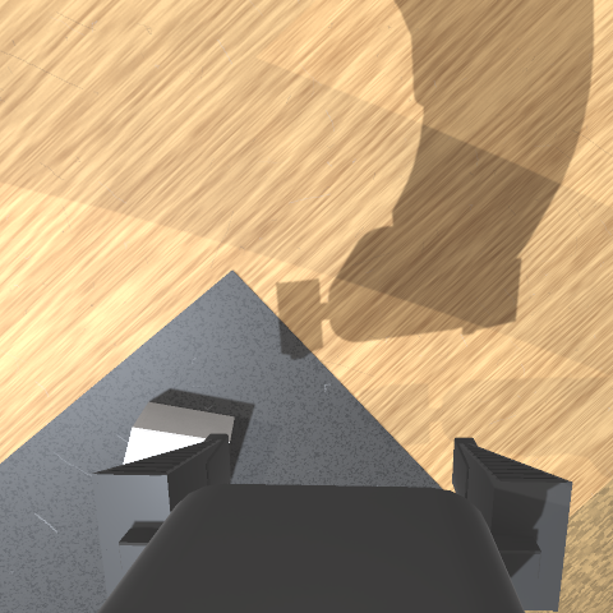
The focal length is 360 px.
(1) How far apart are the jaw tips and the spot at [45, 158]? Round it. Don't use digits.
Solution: Nineteen centimetres.
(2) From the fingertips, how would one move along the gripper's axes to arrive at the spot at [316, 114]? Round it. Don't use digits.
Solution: Two centimetres left, fifteen centimetres up and seven centimetres forward.
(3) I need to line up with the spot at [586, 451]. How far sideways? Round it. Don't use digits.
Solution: Nineteen centimetres right.
